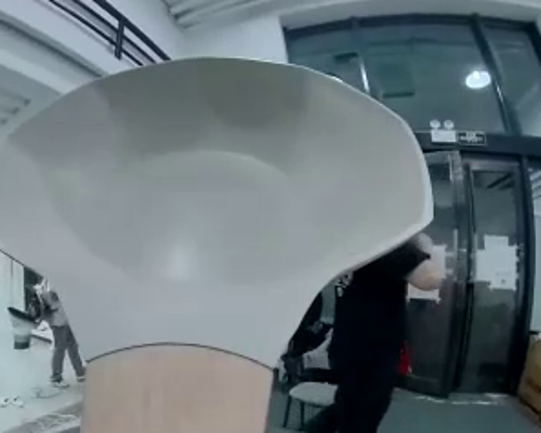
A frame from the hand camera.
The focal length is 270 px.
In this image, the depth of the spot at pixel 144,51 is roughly 2.914 m.
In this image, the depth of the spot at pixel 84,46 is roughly 1.663 m.
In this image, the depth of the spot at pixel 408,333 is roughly 3.172 m.
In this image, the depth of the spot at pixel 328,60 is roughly 4.140 m.
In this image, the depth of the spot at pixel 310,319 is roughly 3.205 m.
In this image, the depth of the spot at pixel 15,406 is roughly 1.654 m.
